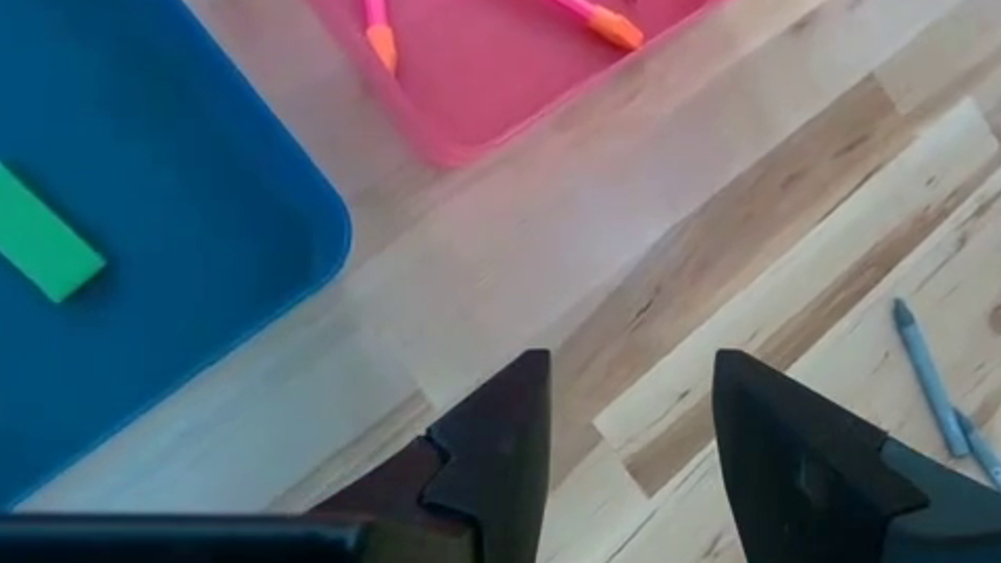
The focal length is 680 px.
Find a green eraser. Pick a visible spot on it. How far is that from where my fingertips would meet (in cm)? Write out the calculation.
Where the fingertips would meet: at (645, 385), depth ≈ 11.0 cm
Green eraser: at (26, 232), depth ≈ 22.4 cm
Ahead = object depth − fingertip depth = 22.4 − 11.0 = 11.4 cm
Right of the fingertips ≈ -19.7 cm
Down from the fingertips ≈ -3.1 cm
Straight-line distance = √(ahead² + right² + down²) = √(11.4² + (-19.7)² + (-3.1)²) = 23.0 cm
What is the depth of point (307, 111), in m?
0.262
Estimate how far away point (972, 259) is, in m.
0.359
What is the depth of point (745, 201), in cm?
31.9
